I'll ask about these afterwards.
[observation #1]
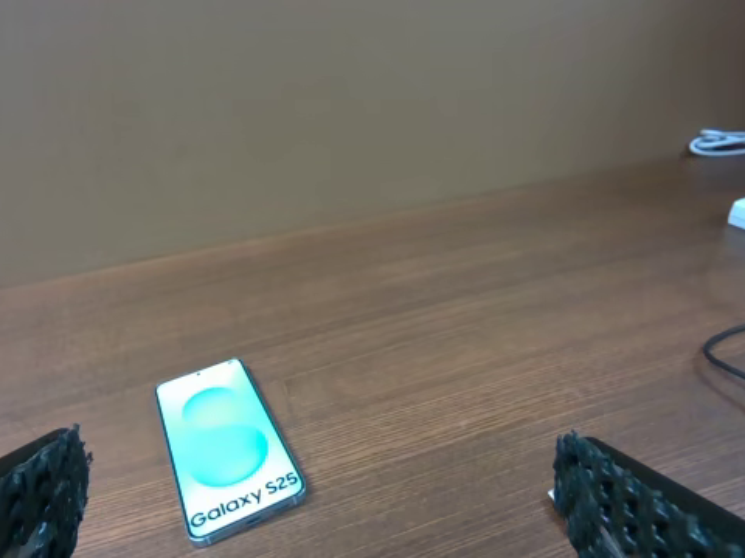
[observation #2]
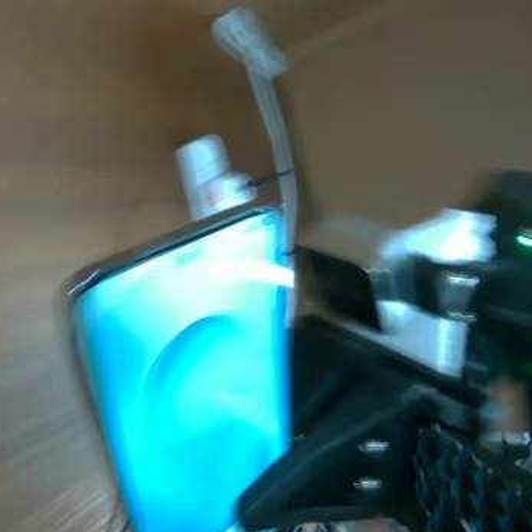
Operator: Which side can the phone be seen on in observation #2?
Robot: left
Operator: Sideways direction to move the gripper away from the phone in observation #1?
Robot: right
